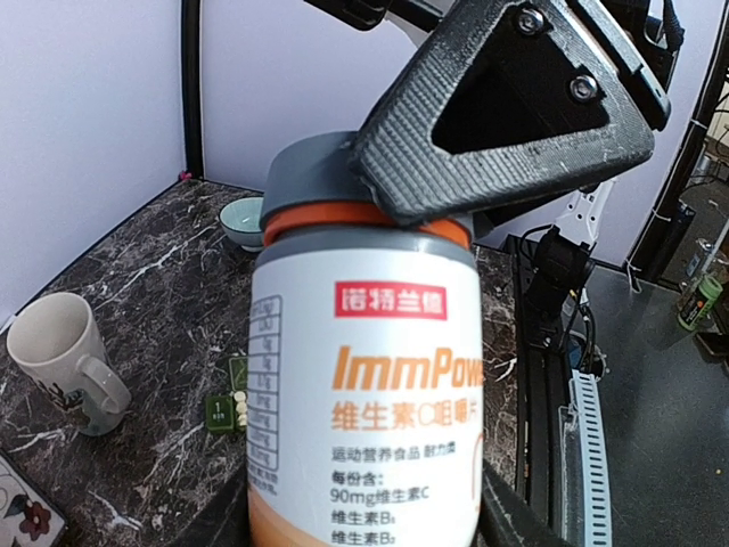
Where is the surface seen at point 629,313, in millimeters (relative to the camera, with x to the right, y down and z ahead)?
(507, 71, 598)

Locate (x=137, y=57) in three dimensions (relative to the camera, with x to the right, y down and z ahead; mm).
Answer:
(-405, -405, 572)

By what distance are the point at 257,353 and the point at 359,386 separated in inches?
0.94

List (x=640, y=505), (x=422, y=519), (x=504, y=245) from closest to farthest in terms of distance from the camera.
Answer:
1. (x=422, y=519)
2. (x=640, y=505)
3. (x=504, y=245)

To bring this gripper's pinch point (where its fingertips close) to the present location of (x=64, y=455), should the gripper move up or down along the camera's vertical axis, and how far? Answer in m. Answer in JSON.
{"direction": "down", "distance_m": 0.138}

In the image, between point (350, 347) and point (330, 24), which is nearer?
point (350, 347)

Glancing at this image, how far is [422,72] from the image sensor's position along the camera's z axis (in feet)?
0.217

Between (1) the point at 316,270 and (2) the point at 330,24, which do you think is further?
(2) the point at 330,24

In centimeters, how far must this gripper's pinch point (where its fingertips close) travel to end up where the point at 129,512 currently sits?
33.7

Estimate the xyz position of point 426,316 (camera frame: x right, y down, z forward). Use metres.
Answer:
(0.013, 0.007, 0.068)

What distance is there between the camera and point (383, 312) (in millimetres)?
66

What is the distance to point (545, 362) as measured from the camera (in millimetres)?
497

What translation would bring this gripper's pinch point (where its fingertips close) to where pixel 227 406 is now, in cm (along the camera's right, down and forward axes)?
(-13.4, 8.1, 28.1)

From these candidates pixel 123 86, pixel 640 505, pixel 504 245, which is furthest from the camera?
pixel 504 245

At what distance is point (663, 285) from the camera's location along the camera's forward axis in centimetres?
69.2

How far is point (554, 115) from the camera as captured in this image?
0.084 metres

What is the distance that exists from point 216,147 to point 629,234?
93.2 cm

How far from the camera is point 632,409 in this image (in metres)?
0.433

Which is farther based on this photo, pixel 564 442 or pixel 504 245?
pixel 504 245

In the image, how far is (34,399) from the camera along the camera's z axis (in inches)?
13.62

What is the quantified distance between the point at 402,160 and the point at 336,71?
0.704 m

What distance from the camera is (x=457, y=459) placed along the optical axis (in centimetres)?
6.6

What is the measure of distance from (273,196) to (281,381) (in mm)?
39

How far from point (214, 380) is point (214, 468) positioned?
0.112 metres

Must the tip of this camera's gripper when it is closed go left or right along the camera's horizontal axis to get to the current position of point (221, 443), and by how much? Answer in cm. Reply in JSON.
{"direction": "left", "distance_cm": 14.0}

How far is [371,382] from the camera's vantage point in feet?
0.209

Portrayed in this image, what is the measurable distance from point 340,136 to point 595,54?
67 millimetres
